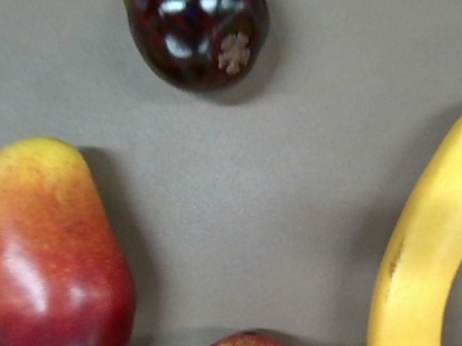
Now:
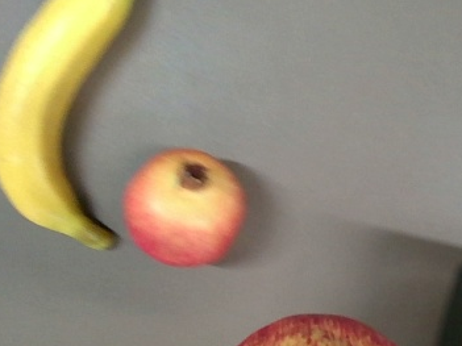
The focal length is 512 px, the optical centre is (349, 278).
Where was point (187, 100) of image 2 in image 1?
out of view
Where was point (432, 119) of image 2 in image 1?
out of view
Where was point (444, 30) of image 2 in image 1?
out of view
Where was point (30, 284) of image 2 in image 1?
out of view
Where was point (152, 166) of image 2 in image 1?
out of view
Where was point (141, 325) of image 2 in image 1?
out of view
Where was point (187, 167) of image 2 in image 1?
out of view
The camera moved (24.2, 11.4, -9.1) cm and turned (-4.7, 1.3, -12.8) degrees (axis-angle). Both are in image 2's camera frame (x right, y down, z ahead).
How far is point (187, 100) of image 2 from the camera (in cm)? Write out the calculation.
Same point in image 1: out of view, so can't triangulate
Estimated depth ≈ 36.7 cm
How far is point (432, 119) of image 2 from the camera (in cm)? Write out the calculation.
Same point in image 1: out of view, so can't triangulate
Estimated depth ≈ 37.0 cm
